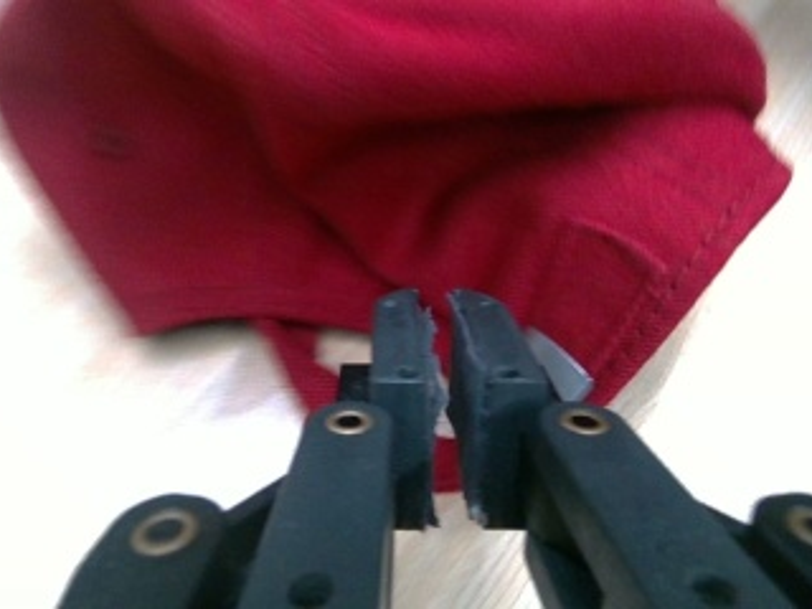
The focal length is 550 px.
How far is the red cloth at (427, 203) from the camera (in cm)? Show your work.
Physical size ≈ 14.5 cm
Edge pixels: (54, 203), (770, 203)
Size in pixels = 770 − 54 = 716 px
Depth = focal length × physical size ÷ size in pixels = 550 × 14.5 ÷ 716 = 11.1 cm
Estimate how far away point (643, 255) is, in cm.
9.5
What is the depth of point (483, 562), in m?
0.118
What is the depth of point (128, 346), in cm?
13.6
